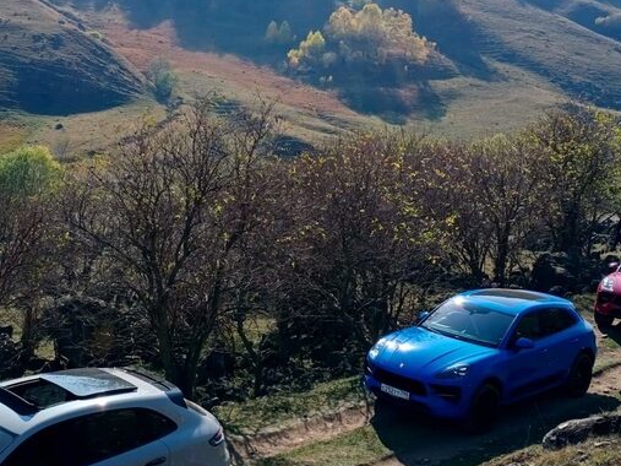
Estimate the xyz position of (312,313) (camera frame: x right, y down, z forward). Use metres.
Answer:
(0.04, 1.71, 17.17)

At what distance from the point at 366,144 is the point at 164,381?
12189 mm

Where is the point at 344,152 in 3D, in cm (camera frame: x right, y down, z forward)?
(81, -191, 1881)

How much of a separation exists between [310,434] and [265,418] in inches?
33.5

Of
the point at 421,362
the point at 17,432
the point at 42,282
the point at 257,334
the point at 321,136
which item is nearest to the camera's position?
the point at 17,432

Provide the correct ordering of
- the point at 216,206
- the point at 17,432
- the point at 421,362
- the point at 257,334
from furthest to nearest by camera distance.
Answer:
the point at 257,334
the point at 216,206
the point at 421,362
the point at 17,432

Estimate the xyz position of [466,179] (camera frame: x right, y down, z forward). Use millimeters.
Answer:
(3956, -1376, 20431)

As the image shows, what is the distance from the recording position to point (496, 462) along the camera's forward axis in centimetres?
908

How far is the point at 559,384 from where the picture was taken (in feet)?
39.1

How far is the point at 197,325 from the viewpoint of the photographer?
1338 cm

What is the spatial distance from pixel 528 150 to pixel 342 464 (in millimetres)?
16709

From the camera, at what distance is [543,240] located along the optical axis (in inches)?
1135

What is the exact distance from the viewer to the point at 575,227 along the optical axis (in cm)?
2689

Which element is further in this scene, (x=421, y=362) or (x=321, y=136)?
(x=321, y=136)

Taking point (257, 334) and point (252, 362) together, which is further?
point (257, 334)

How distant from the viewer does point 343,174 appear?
1676 centimetres

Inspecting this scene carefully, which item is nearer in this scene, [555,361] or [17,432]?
[17,432]

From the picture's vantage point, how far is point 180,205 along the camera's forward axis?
12469 mm

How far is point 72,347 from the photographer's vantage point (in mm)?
16149

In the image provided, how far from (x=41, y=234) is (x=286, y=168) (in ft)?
16.5

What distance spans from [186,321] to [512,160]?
12.9 metres

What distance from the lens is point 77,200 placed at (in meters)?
17.9

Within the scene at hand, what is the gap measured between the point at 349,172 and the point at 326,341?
12.3 ft
